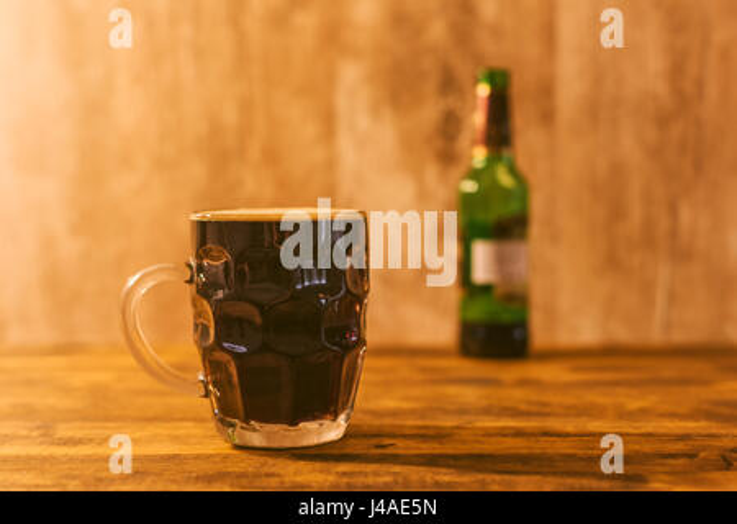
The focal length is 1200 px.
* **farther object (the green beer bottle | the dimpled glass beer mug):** the green beer bottle
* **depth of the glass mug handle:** 677 mm
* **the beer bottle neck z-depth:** 967 mm
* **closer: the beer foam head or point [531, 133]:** the beer foam head
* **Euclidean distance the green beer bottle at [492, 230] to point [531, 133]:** 143 mm
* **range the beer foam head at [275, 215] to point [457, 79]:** 466 mm
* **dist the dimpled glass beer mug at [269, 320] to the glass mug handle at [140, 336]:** 79 mm
